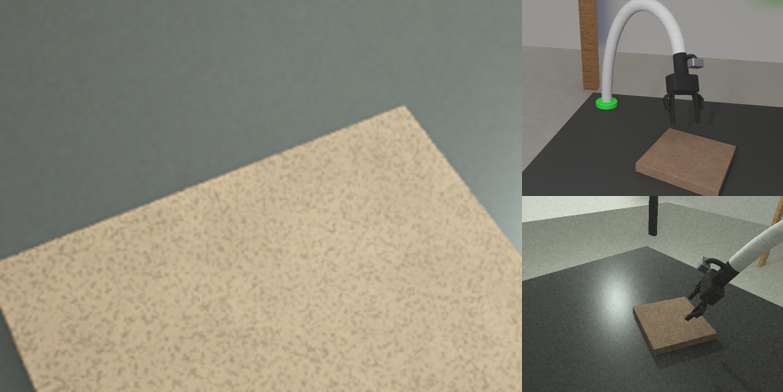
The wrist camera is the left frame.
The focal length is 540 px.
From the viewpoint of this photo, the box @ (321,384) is 9in away.
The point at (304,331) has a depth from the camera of 9in.
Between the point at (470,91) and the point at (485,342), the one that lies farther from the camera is the point at (470,91).
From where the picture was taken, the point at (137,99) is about 13in away.
